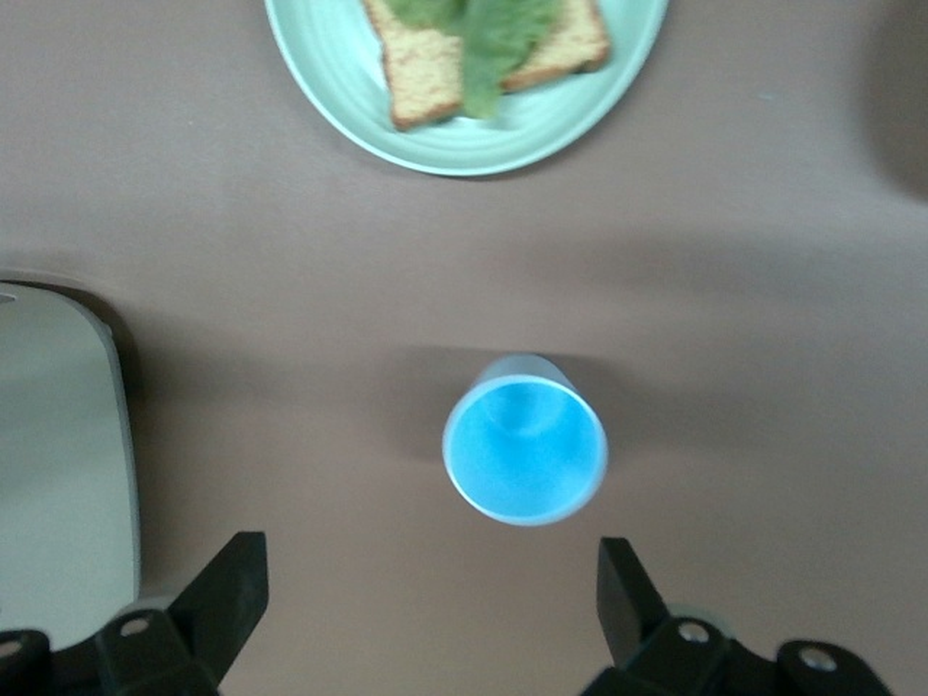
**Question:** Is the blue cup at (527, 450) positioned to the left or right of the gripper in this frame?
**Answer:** Right

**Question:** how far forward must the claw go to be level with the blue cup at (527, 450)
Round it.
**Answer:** Approximately 18 cm

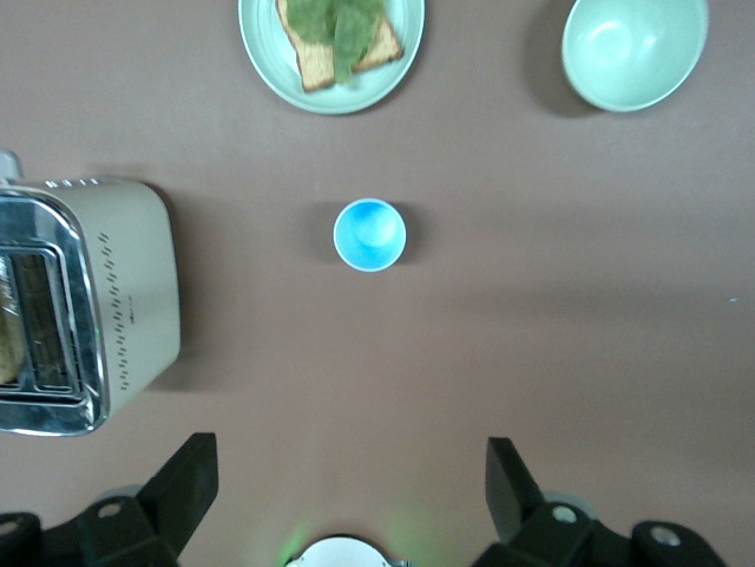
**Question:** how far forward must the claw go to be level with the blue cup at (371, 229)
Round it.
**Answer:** Approximately 40 cm

